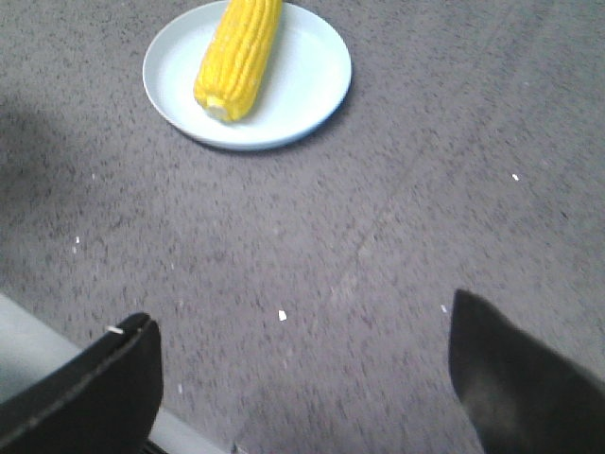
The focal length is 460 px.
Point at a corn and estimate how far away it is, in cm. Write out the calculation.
Pixel: (233, 63)
Endpoints: (209, 45), (265, 65)
Size in pixels = sqrt((265 - 209)**2 + (65 - 45)**2) = 59 px
Actual size ~ 4.9 cm
Distance = focal length * actual size / size in pixels = 460 * 4.9 / 59 = 38.2 cm
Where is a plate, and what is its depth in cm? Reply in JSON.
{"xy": [307, 75], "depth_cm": 43.6}
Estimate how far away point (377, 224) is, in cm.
36.0
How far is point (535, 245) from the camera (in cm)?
35.5
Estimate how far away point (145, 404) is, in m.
0.104
